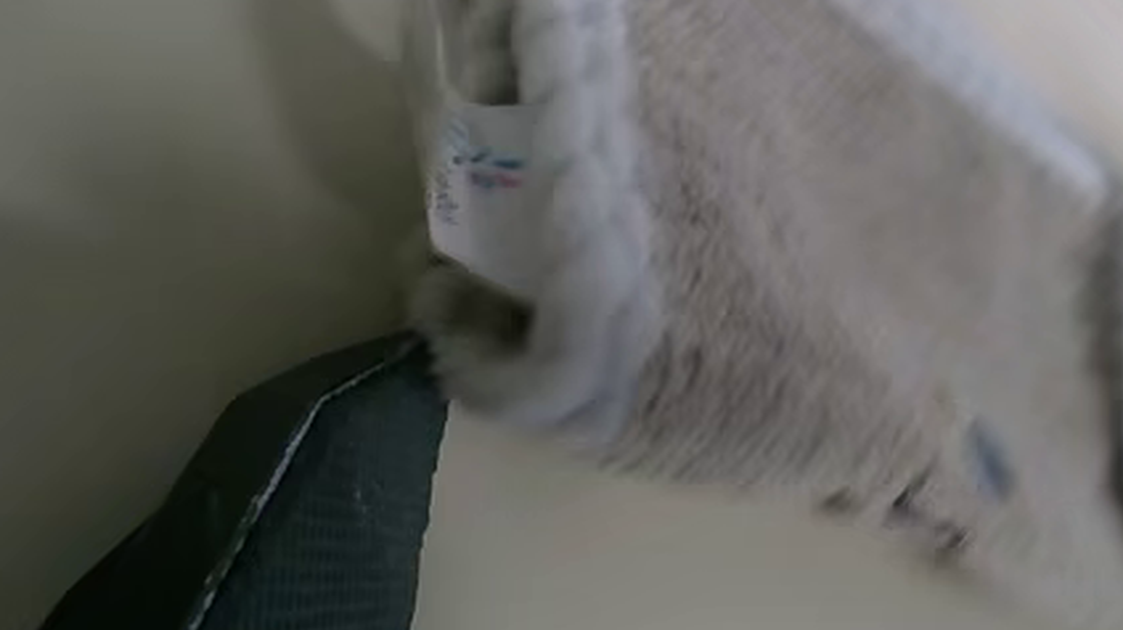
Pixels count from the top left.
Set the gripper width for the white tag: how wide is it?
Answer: 10 mm
